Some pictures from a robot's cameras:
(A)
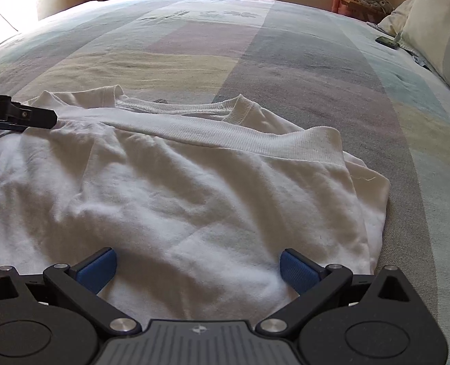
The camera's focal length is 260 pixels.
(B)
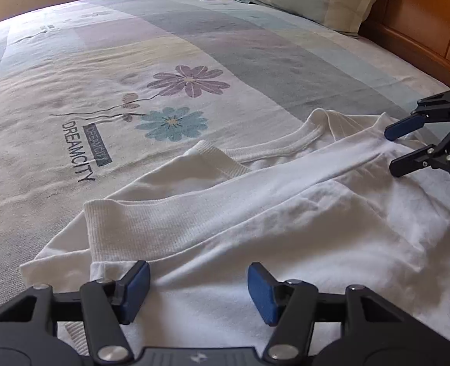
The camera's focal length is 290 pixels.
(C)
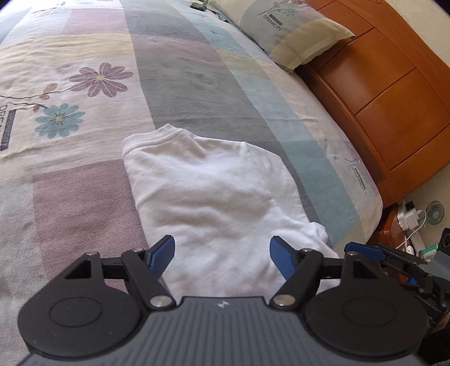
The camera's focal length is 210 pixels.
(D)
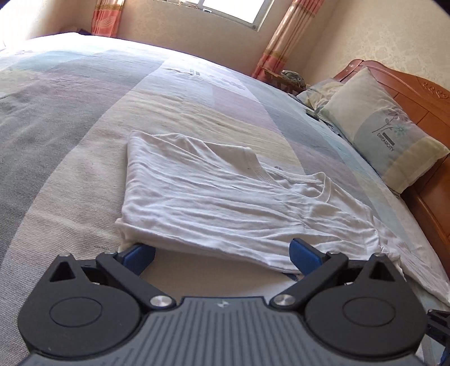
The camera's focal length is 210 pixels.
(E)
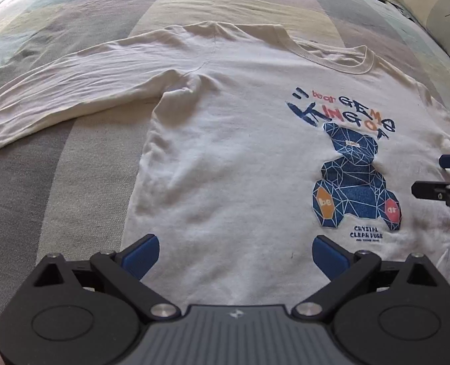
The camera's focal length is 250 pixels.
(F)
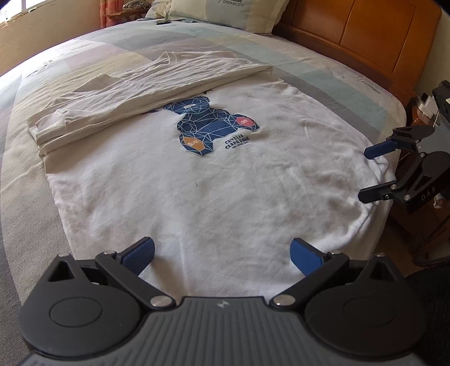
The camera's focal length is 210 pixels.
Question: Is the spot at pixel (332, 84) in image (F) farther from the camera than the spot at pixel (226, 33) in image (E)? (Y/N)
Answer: Y

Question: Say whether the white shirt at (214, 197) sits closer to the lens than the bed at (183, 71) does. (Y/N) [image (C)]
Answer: Y

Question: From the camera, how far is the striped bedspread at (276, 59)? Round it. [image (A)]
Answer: around 0.36 meters

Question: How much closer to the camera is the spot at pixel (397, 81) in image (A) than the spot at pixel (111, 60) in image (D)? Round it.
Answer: 0.07 meters

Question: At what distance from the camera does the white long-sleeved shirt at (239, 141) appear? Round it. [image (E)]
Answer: around 0.22 meters

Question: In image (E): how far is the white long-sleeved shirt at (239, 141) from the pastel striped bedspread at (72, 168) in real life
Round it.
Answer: around 0.15 meters

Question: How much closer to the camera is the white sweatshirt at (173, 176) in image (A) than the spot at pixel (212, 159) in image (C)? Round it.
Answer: 0.07 meters

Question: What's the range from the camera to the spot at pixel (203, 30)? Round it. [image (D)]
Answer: around 1.70 meters

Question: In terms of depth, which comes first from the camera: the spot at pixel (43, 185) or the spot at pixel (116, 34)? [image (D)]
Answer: the spot at pixel (43, 185)

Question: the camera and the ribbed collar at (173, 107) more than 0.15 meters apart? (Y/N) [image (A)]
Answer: Y

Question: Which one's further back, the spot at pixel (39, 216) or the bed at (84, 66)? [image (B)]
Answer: the bed at (84, 66)

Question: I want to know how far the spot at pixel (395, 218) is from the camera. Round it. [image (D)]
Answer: around 0.45 meters

